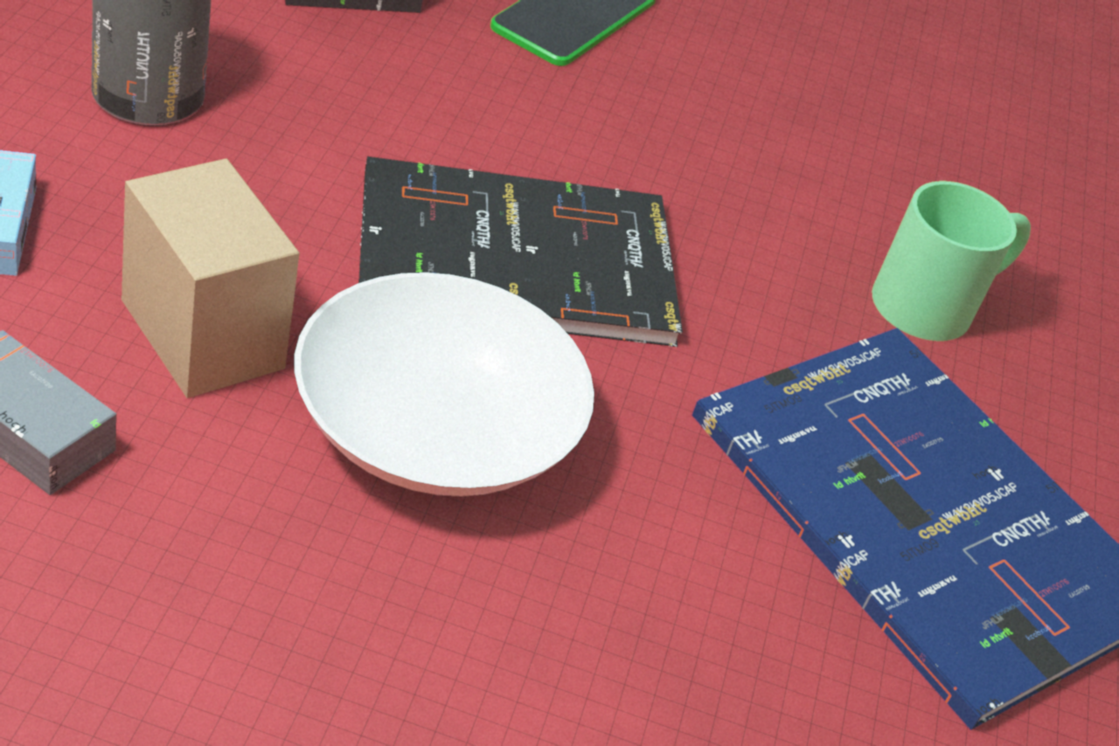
How far into the scene is the mug at [943, 270], counting from the camera? Tell me briefly.
The camera is 1070 millimeters from the mug at [943, 270].
Distance of the point at [270, 346] from the lens? Tell me briefly.
Estimated at 947 millimeters.
Find the depth of the point at [555, 297]. Tell me briefly.
Around 1043 millimeters.
what depth is the book at [528, 244] at
Tell me briefly.
It's about 1075 millimeters away.
The point at [402, 455] further away than the point at [295, 740]? Write 1 for yes and 0 for no.
1
Find which of the point at [442, 226] and the box at [207, 276] lies farther from the camera. Tell me briefly.
The point at [442, 226], I'd say.
What's the z-distance of the point at [600, 289] from the camera? Tell me briefly.
Maybe 1057 millimeters.
How far into the scene is the point at [419, 214], counting from the camera? Tell me briefly.
The point at [419, 214] sits about 1074 millimeters away.
